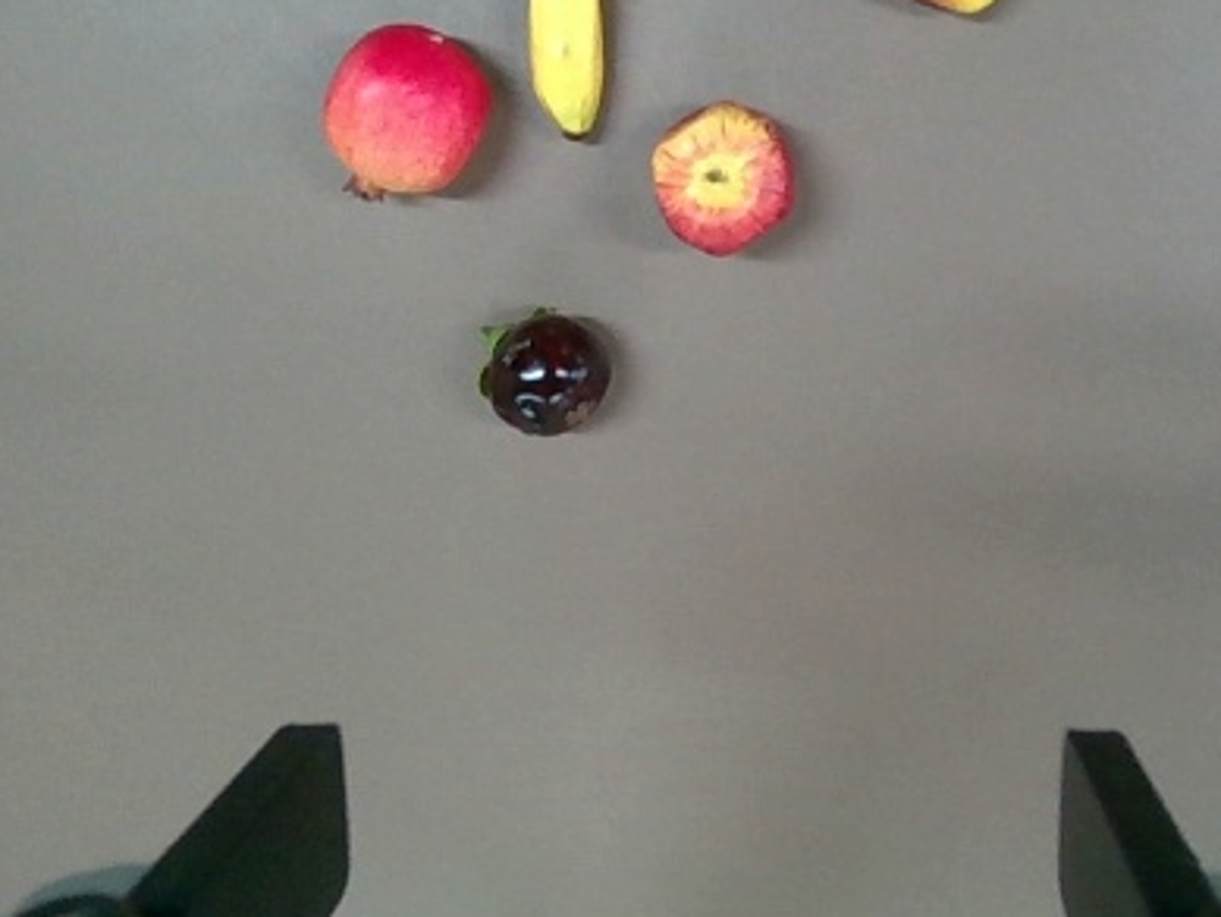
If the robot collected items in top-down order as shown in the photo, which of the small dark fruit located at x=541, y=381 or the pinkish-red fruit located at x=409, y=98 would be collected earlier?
the pinkish-red fruit

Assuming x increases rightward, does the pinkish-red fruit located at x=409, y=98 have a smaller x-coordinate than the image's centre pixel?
yes

